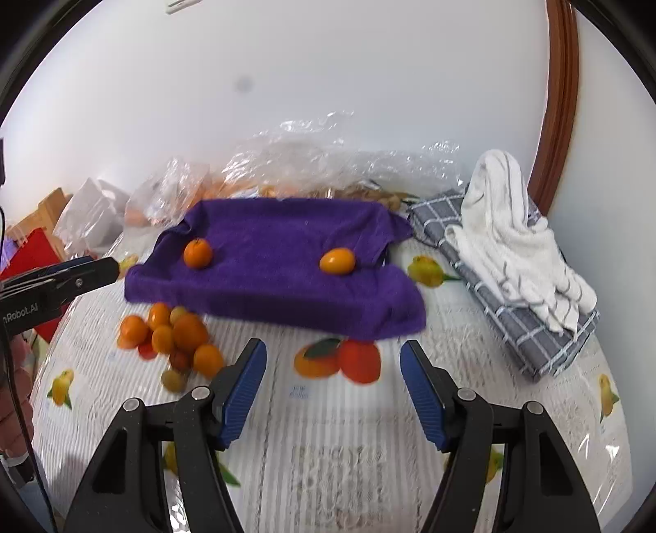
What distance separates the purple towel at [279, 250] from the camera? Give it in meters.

~0.349 meters

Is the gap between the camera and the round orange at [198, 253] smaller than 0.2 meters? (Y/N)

N

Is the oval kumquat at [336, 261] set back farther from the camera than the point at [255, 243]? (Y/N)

N

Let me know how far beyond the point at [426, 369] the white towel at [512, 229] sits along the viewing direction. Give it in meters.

~0.160 meters

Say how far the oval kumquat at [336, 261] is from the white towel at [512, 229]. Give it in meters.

~0.223 meters

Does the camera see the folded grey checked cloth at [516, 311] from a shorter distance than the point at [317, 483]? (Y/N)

N

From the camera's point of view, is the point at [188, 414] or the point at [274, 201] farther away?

the point at [274, 201]

